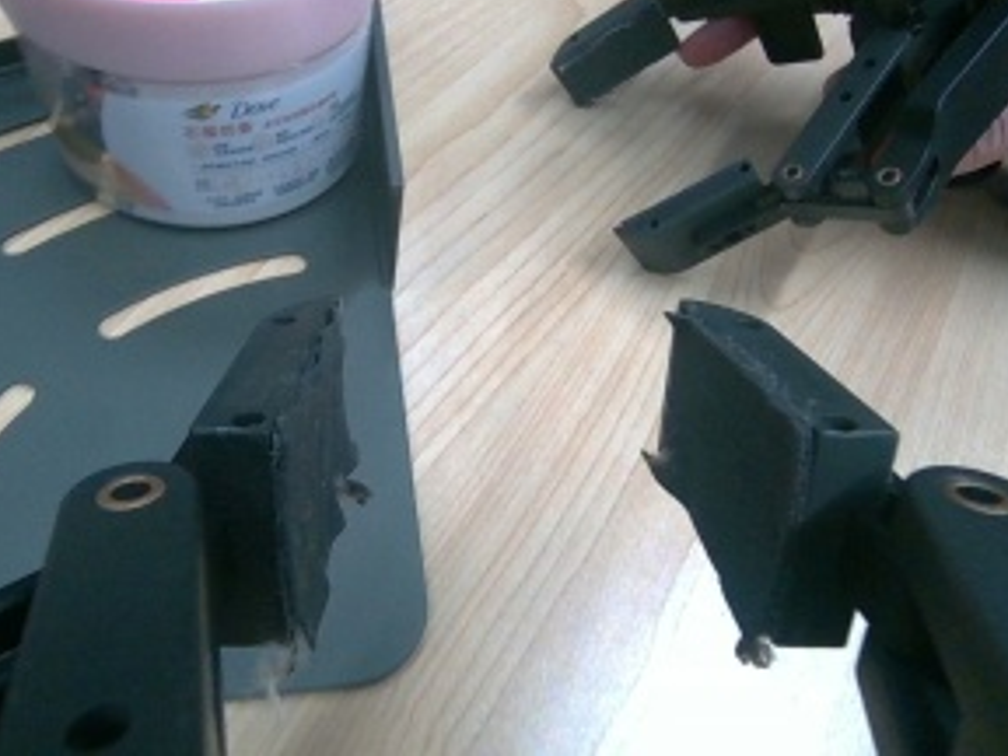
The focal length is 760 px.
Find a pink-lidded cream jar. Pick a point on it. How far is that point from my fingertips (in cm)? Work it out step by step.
Where the fingertips would meet: at (502, 387), depth: about 11.4 cm
Pink-lidded cream jar: at (187, 15), depth: about 16.1 cm
Forward = object depth - fingertip depth = 16.1 - 11.4 = 4.7 cm
Right of the fingertips: about -6.3 cm
Down from the fingertips: about -7.6 cm
Distance = sqrt(forward^2 + right^2 + down^2) = sqrt(4.7^2 + (-6.3)^2 + (-7.6)^2) = 10.9 cm
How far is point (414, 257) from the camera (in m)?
0.221
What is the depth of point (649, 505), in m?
0.184
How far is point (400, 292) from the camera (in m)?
0.212
